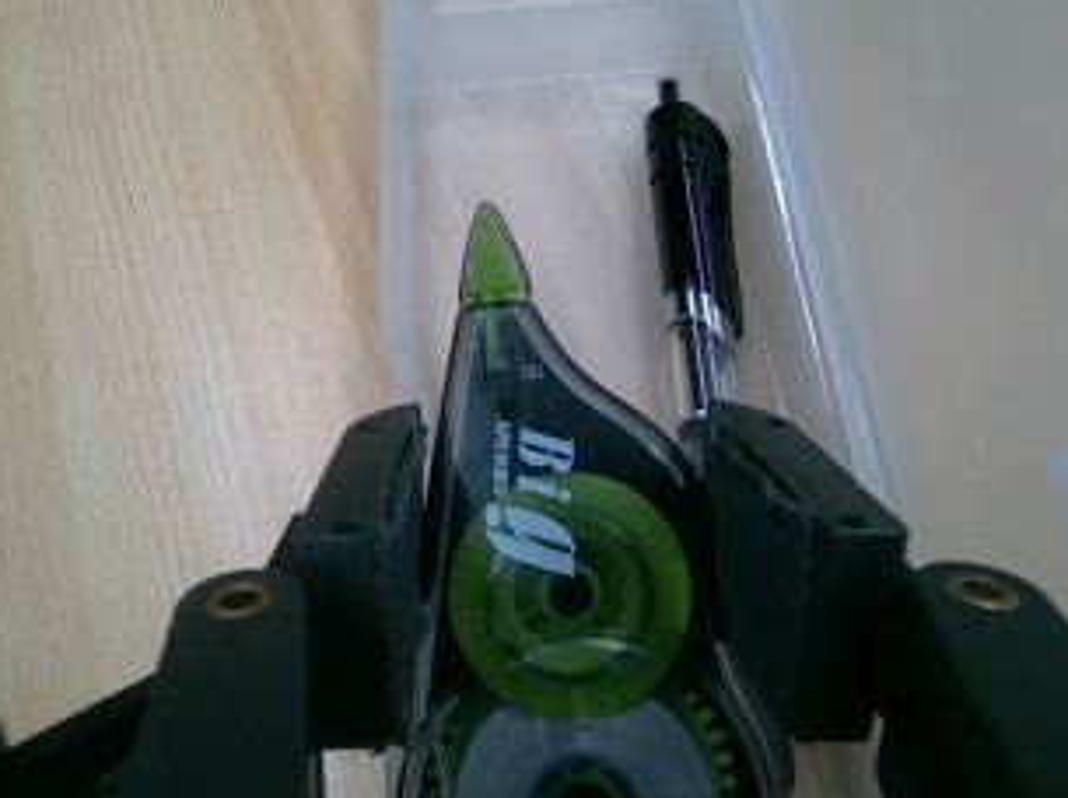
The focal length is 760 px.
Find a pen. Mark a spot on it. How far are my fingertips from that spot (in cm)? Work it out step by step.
Where the fingertips would meet: at (559, 453), depth ≈ 11.2 cm
Pen: at (684, 138), depth ≈ 14.7 cm
Forward = object depth - fingertip depth = 14.7 - 11.2 = 3.5 cm
Right of the fingertips ≈ 2.7 cm
Down from the fingertips ≈ -5.9 cm
Total distance = √(forward² + right² + down²) = √(3.5² + 2.7² + (-5.9)²) = 7.4 cm
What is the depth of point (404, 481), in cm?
8.6
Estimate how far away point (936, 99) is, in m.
0.16
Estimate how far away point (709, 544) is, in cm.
9.1
